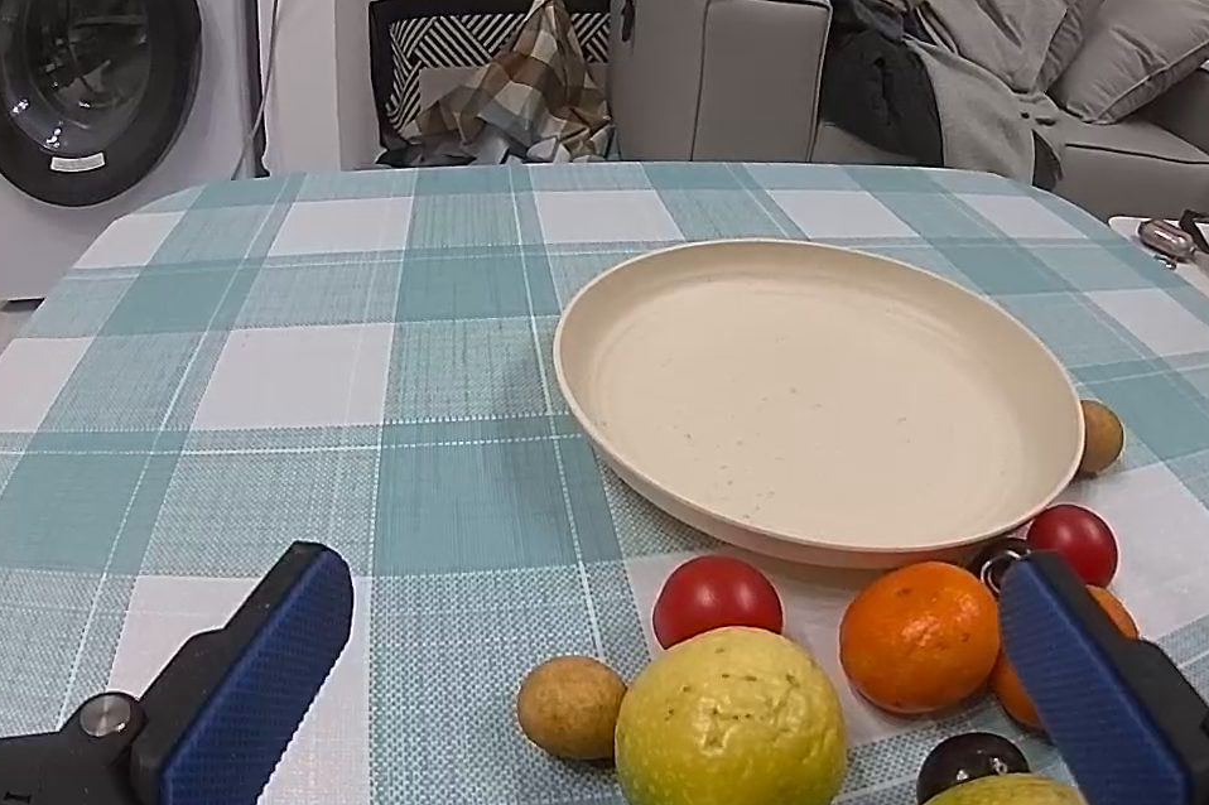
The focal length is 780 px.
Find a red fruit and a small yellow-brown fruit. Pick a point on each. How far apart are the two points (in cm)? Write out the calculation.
Red fruit: pixel (711, 591), depth ≈ 17.7 cm
Small yellow-brown fruit: pixel (571, 699), depth ≈ 15.4 cm
Difference in the image plane ≈ 3.6 cm
Depth difference = 17.7 - 15.4 = 2.3 cm
Total distance = √(difference in the image plane² + depth difference²) = √(3.6² + 2.3²) = 4.3 cm
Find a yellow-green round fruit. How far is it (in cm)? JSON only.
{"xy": [732, 738], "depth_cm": 12.6}
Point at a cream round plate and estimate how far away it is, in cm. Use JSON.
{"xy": [809, 403], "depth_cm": 29.3}
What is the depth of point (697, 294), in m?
0.345
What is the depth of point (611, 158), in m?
1.504
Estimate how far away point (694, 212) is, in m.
0.460
